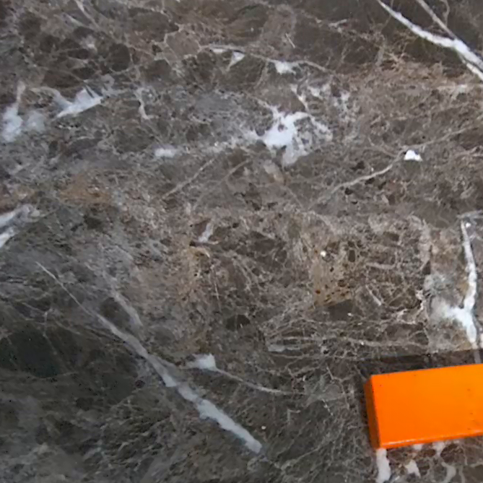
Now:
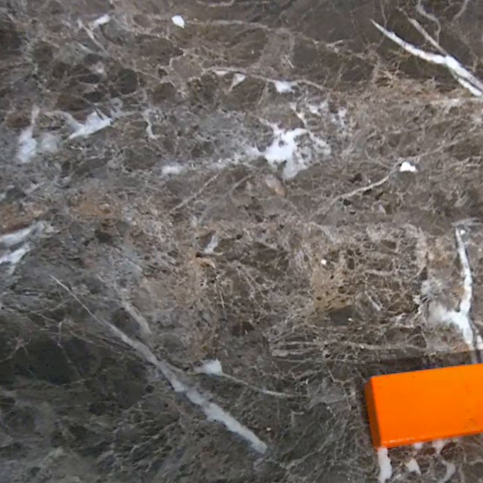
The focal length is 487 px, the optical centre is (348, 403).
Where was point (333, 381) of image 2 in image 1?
[331, 379]
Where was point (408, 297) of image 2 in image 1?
[411, 292]
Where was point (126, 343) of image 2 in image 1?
[116, 335]
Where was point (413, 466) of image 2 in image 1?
[412, 468]
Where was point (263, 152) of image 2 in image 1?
[262, 136]
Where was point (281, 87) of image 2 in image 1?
[281, 68]
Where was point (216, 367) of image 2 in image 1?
[209, 361]
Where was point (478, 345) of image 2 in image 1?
[481, 343]
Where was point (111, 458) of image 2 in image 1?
[98, 456]
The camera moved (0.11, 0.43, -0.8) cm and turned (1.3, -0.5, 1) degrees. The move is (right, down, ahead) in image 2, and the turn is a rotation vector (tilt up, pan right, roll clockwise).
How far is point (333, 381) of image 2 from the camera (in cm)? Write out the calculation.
In image 1: (331, 379)
Lens distortion: small
Corrected for the turn = (331, 379) rotated by (-1.3, 0.5, -1) degrees = (335, 390)
Parallax in y = 390 − 381 = 9 px, too small to triangulate
Depth by eye ≈ 22.3 cm
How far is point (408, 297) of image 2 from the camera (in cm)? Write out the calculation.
In image 1: (411, 292)
Lens distortion: small, but non-square pixels can throw off triangulation
Depth by eye ≈ 23.9 cm
